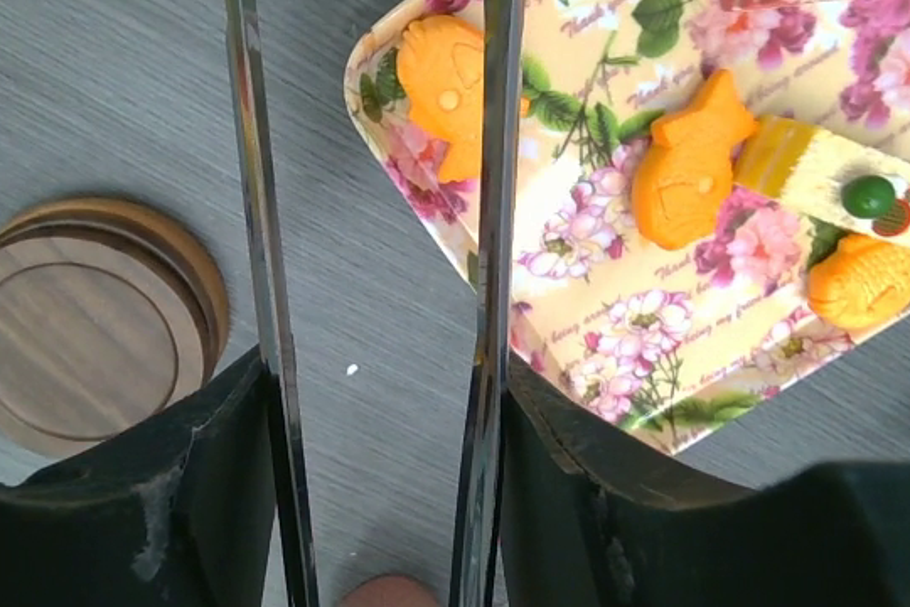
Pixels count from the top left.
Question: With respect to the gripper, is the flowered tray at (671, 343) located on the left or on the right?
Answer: right

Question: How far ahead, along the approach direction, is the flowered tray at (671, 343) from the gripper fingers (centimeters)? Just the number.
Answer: 7.5

